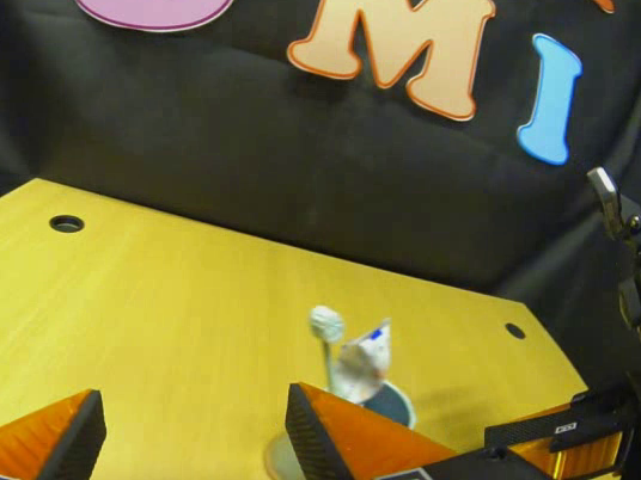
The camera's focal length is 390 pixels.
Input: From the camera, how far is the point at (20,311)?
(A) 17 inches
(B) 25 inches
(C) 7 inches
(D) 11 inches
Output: D
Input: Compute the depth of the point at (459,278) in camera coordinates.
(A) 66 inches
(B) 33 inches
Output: B
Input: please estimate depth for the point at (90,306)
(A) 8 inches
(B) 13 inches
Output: B
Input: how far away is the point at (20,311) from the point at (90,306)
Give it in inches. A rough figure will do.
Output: 3 inches
